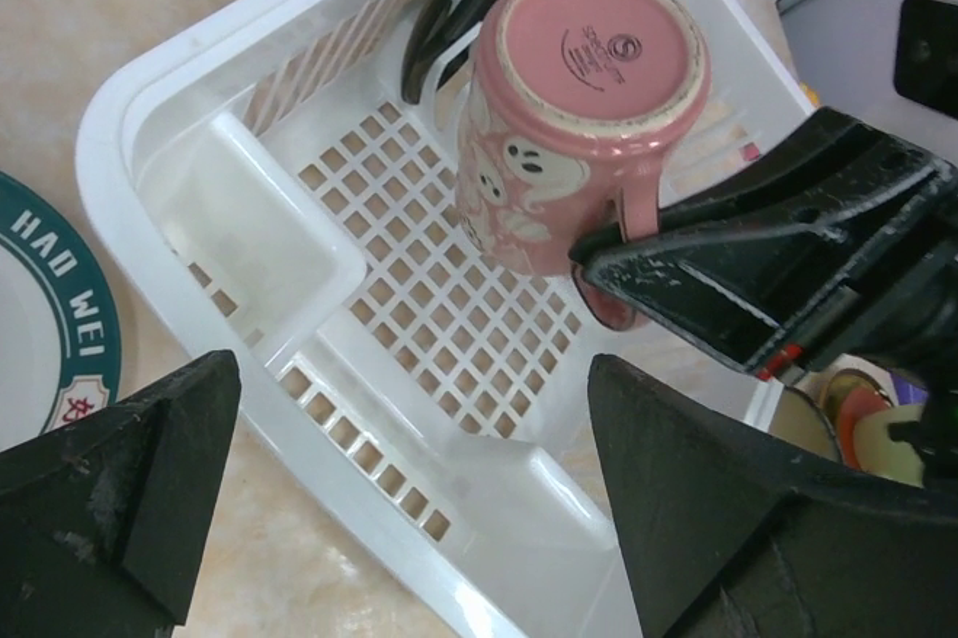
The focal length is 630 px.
- If this photo were printed on thin paper, held up to a light and viewed from the back, on which side would the dish rack @ 268,172 be: left or right?
A) left
B) right
- B
- Suppose the image is mirrored across its horizontal midline. Is the dish rack @ 268,172 then right or left of centre?
A) left
B) right
- A
- Would the pink cup survive a crop that discards everything to the left of the gripper?
A) no
B) yes
- B
